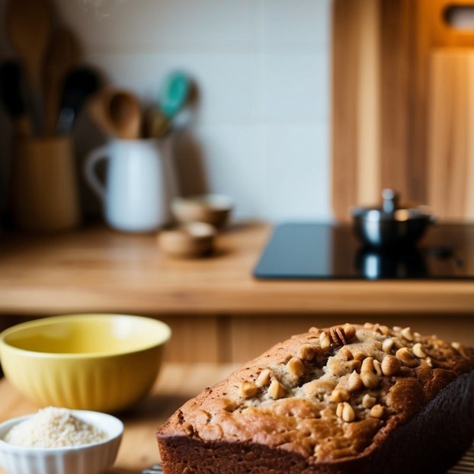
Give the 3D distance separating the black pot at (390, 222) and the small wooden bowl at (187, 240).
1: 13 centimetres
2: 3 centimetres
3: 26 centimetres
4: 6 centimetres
3
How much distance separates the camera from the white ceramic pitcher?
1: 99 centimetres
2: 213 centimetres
2
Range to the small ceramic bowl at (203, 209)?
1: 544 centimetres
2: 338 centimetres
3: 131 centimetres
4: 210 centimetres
4
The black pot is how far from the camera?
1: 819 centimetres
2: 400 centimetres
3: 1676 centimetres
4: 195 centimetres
4
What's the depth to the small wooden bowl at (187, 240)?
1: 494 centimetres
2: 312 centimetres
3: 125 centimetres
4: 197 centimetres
4
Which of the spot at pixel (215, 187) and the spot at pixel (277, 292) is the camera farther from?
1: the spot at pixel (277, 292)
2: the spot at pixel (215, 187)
2
